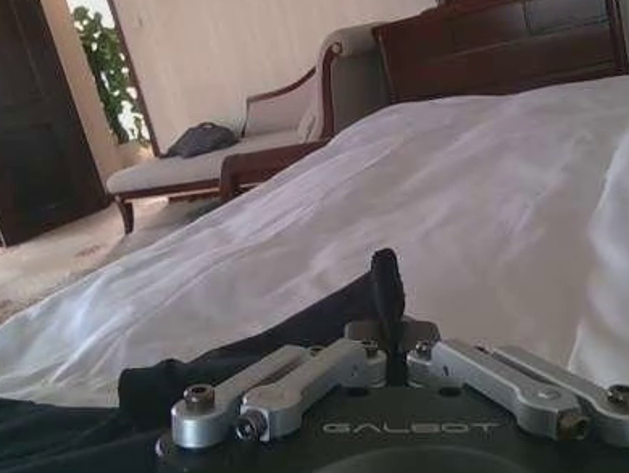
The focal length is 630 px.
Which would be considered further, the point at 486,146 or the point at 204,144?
the point at 204,144

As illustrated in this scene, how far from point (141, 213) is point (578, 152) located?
12.971ft

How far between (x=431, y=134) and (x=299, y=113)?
9.019 ft

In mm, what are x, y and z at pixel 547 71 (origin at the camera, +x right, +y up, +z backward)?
(1069, 754, -2779)

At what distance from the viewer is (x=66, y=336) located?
0.673 metres

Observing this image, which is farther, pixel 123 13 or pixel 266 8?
pixel 123 13

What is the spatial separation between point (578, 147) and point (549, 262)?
14.58 inches

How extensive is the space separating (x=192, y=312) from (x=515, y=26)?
2.603 meters

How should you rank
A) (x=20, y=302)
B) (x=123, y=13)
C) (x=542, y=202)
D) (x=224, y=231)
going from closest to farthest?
(x=542, y=202), (x=224, y=231), (x=20, y=302), (x=123, y=13)

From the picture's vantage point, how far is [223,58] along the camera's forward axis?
4.156 meters

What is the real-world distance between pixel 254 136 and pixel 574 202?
3.512m

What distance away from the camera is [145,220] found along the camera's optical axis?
4.265m

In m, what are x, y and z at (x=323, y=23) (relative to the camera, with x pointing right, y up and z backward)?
(0.054, 1.285, -3.725)

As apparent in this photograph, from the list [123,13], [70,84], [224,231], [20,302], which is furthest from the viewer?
[70,84]

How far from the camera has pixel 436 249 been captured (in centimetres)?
60.5

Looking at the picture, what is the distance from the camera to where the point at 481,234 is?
0.609 meters

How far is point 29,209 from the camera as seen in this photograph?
478.5 cm

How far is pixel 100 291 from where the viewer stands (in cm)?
77.9

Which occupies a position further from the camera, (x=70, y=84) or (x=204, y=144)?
(x=70, y=84)

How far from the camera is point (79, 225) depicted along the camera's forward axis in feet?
15.762

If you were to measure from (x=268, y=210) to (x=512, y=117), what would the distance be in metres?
0.469

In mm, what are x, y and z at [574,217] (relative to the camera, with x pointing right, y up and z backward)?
(250, 18, -590)

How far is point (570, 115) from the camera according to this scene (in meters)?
1.022
